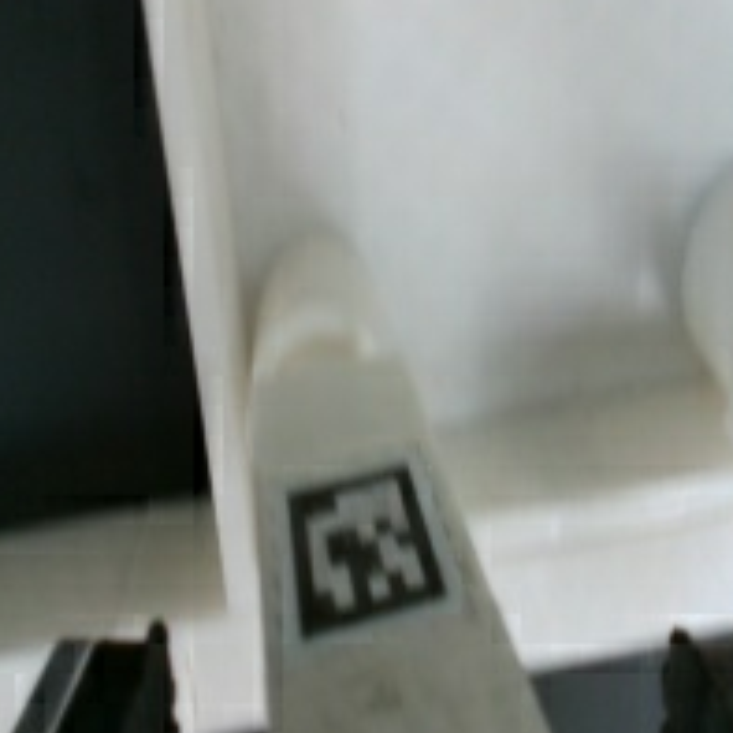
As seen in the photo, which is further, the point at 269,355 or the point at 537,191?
the point at 537,191

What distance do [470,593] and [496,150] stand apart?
3.43 inches

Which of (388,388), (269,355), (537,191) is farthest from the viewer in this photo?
(537,191)

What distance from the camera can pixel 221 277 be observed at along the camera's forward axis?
0.129 metres

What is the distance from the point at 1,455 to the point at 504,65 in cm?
14.7

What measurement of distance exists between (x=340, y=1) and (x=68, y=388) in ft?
0.305

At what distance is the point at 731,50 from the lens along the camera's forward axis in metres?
0.148

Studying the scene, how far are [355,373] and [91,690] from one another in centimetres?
5.9

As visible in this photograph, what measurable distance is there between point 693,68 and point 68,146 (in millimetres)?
157

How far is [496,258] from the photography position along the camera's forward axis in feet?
0.523

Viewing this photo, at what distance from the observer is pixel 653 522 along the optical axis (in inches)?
5.97

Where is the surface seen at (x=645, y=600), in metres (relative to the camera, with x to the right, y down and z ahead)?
(0.075, 0.036, 0.157)

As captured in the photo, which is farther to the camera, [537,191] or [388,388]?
[537,191]

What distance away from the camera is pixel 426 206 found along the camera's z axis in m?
0.154

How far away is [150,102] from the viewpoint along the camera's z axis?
0.472 feet

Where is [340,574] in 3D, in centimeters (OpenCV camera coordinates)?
(-0.4, 1.7, 8.6)

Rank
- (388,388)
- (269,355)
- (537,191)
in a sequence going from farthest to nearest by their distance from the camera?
(537,191), (269,355), (388,388)

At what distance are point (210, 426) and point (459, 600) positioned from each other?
7.5 centimetres

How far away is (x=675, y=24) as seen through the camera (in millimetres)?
146

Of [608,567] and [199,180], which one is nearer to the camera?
[199,180]

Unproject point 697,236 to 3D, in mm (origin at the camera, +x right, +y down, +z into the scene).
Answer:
(91, -20, 161)

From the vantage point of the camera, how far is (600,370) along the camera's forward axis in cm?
17.0

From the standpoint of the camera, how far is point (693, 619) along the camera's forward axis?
161 millimetres
